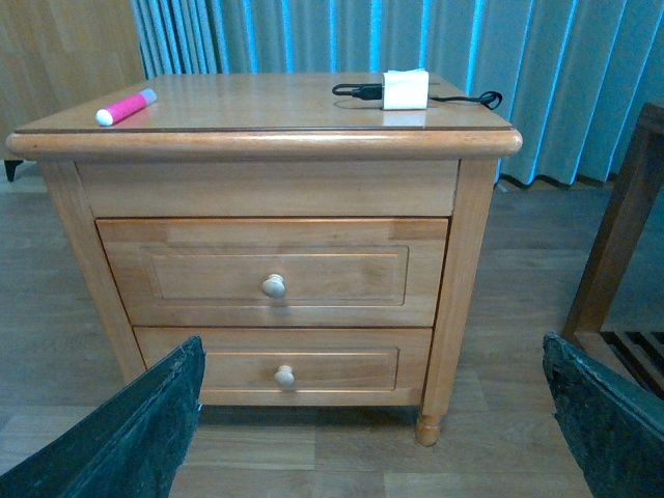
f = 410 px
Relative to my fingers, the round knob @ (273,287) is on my left.
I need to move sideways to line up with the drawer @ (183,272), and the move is 0.179 meters to the left.
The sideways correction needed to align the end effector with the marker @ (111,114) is 0.224 meters to the left.
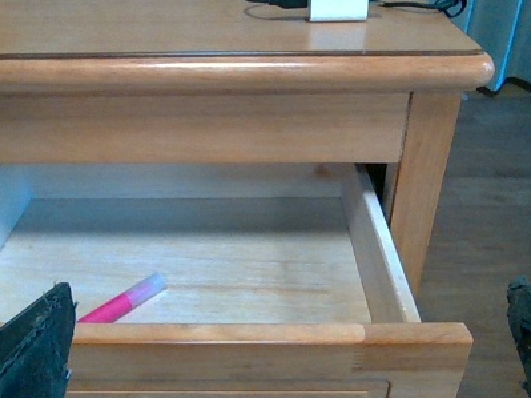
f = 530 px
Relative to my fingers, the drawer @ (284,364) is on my right.
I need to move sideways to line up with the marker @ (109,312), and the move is 0.114 meters to the left.
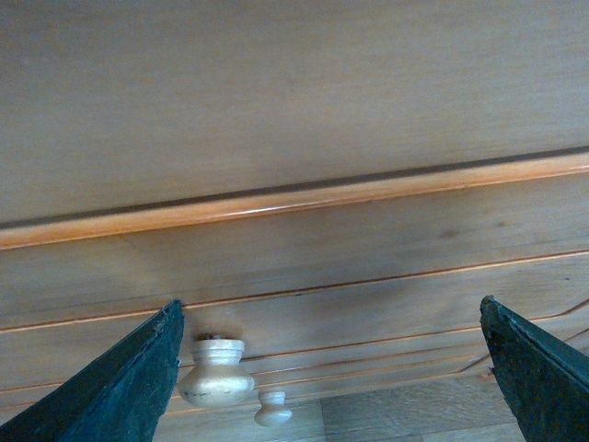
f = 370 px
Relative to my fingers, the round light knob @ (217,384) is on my left.
